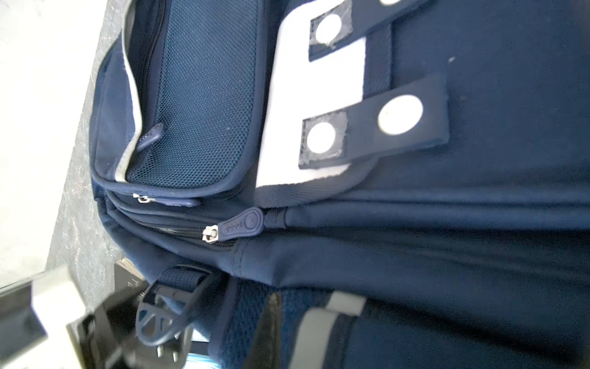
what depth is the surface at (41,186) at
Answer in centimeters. 50.5 cm
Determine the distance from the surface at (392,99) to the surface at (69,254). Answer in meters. 0.810 m
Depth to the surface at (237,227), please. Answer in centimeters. 12.0 cm
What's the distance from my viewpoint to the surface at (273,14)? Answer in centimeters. 14.3 cm
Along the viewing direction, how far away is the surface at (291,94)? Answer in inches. 4.7 in
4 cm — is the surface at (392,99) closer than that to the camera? Nope
